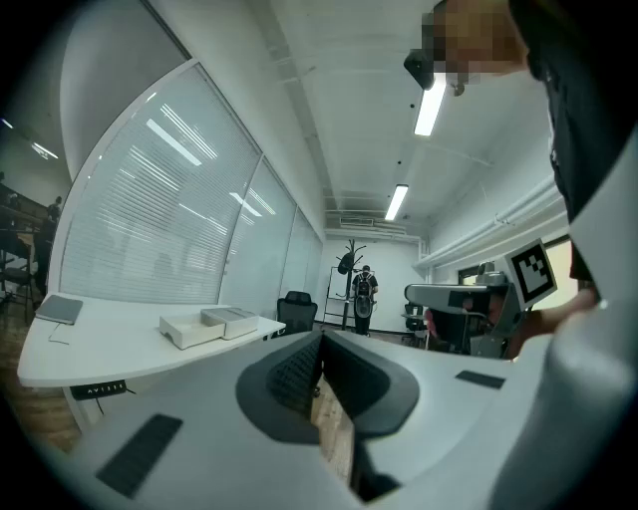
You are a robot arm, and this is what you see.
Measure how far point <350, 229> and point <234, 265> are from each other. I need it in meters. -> 3.234 meters
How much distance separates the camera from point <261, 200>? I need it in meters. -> 1.511 meters
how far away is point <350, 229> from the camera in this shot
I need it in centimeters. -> 395.0 centimeters
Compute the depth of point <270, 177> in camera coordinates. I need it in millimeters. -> 1606 millimeters
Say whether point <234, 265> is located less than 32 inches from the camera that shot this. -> no
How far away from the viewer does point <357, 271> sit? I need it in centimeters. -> 376.7 centimeters
